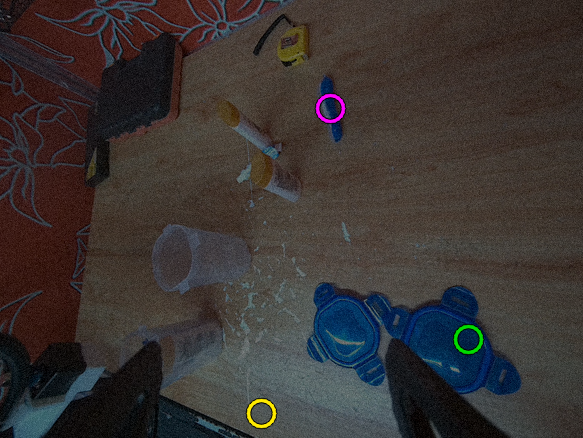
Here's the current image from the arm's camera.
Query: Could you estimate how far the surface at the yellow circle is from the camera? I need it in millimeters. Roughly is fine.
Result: 383 mm from the camera.
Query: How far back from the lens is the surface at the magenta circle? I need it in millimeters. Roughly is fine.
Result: The depth is 384 mm.
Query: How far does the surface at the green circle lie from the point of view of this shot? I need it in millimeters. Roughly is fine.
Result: 287 mm or so.
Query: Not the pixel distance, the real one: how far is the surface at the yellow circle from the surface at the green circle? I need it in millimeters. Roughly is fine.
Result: I get 303 mm.
